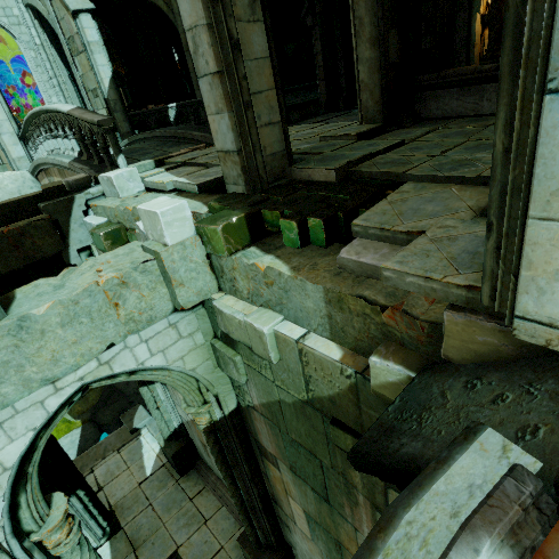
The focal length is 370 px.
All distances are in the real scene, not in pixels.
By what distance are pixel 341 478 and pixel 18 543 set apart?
357 centimetres

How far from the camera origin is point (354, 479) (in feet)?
12.8

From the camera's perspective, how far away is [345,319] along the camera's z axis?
3.03m

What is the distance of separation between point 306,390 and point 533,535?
279cm

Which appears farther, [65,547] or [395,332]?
[65,547]

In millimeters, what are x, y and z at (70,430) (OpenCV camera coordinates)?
(-9301, 6733, 16524)

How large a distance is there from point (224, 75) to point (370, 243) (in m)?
2.84

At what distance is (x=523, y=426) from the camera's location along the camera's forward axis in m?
1.46

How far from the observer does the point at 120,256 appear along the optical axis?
4369mm

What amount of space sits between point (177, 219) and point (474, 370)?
126 inches

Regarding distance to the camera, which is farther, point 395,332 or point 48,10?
point 48,10

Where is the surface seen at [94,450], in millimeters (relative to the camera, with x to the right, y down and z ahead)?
(-5927, 5467, 11870)

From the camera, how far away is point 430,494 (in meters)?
1.17

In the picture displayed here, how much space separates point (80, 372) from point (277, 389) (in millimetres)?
2150

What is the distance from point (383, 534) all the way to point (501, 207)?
1.30m

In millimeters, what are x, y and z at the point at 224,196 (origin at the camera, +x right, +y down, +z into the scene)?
(-751, -1128, 5009)

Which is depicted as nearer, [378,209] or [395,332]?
[395,332]

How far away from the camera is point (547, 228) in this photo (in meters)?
1.25

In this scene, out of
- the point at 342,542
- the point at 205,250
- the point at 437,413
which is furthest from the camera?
the point at 342,542

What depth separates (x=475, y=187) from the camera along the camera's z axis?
3.13 meters

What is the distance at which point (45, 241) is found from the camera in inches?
274

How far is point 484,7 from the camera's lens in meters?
7.89

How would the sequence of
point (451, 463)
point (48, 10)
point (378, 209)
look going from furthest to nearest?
1. point (48, 10)
2. point (378, 209)
3. point (451, 463)
